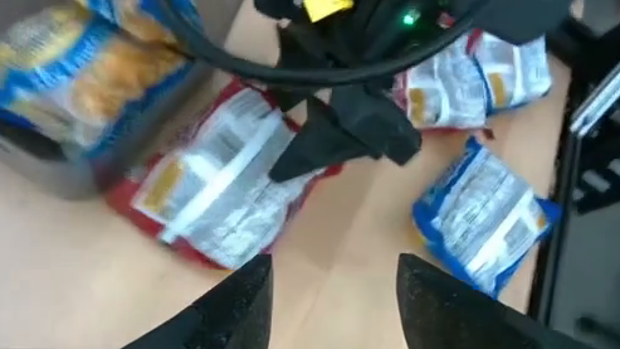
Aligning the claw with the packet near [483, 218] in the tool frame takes 14.7 centimeters right and 7.7 centimeters down.
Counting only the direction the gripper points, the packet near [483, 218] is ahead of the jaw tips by 21.8 centimeters.
